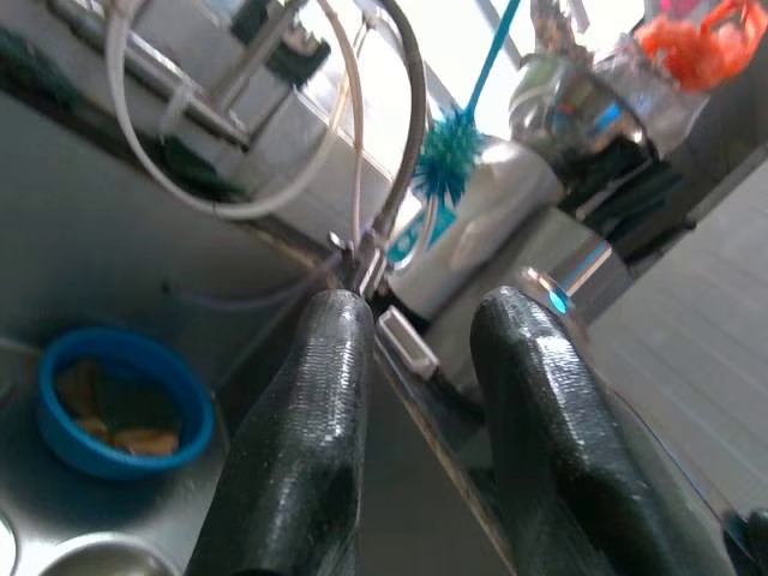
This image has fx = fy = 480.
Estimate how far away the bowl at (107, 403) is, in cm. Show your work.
Actual size: about 15.6 cm
Edges: (40, 403), (210, 403)
Size in the image = 210 - 40 = 170 px
Distance from the camera = focal length * actual size / size in the image = 480 * 15.6 / 170 = 44.0 cm
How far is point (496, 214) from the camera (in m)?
0.542
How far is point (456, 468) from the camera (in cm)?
38.9
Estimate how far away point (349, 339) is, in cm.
7.9
